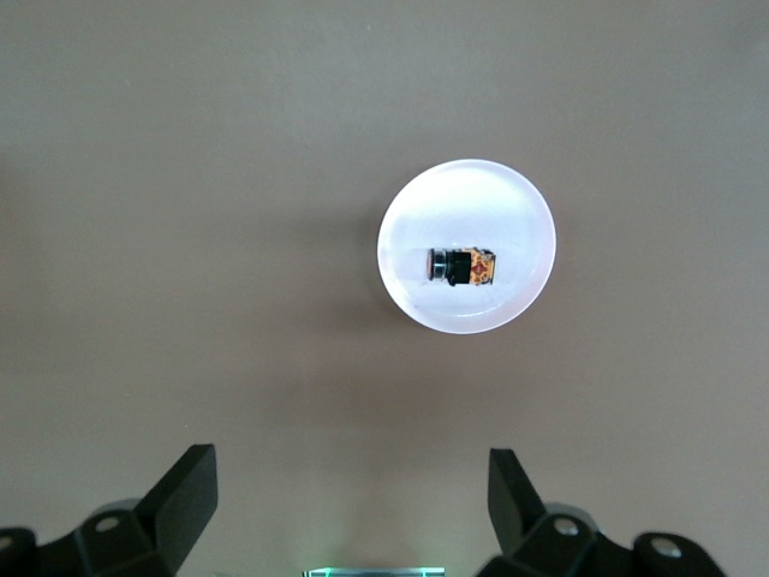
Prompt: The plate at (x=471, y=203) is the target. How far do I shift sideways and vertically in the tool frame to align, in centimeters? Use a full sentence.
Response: To line the gripper up with the plate at (x=471, y=203) in its own frame, it should move 10.2 centimeters right and 11.2 centimeters up.

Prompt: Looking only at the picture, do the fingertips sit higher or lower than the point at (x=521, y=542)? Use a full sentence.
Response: The fingertips are higher in the picture.

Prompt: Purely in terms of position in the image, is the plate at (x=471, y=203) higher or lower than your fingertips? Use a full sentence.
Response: The plate at (x=471, y=203) is higher in the image.

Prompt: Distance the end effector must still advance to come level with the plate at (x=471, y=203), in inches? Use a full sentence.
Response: The plate at (x=471, y=203) lies ahead of the gripper tips, along the gripper axis, by 13.3 inches.

